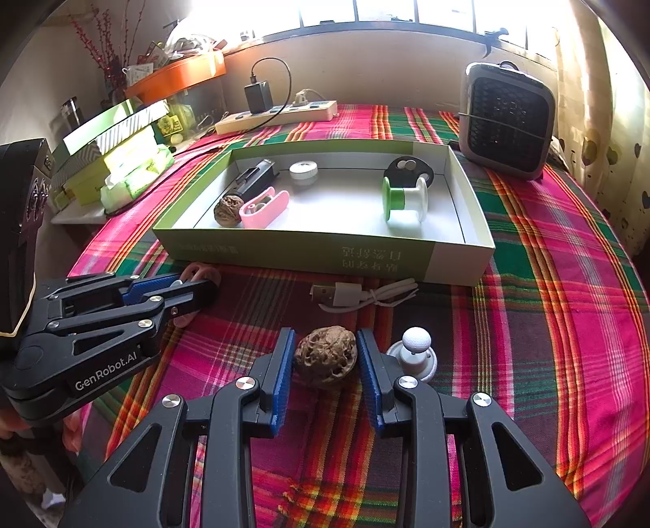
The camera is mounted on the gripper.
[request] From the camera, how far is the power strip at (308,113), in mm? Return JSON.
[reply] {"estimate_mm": 382}
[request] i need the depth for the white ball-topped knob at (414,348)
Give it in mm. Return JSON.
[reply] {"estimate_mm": 94}
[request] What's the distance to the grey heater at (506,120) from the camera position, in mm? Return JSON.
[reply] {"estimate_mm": 177}
